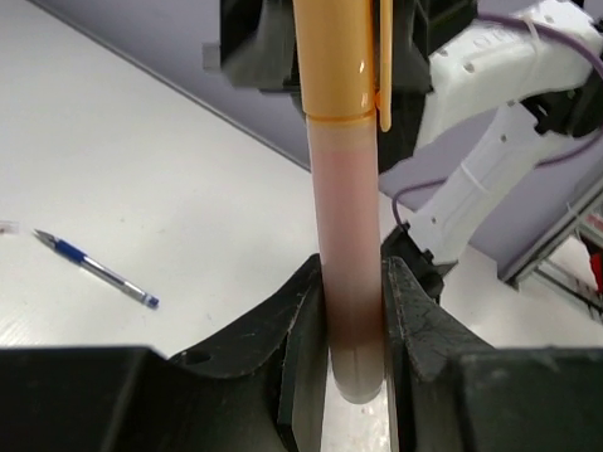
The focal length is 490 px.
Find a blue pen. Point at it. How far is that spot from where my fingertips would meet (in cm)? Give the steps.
Where the fingertips would meet: pixel (356, 265), depth ~ 14.9 cm
Blue pen: pixel (72, 253), depth ~ 48.3 cm
Ahead = object depth - fingertip depth = 48.3 - 14.9 = 33.4 cm
Right of the fingertips ~ -29.5 cm
Down from the fingertips ~ 2.6 cm
Straight-line distance = sqrt(ahead**2 + right**2 + down**2) = sqrt(33.4**2 + (-29.5)**2 + 2.6**2) = 44.6 cm
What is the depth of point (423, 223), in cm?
55.5
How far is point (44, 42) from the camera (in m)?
0.704
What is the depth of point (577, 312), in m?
1.012
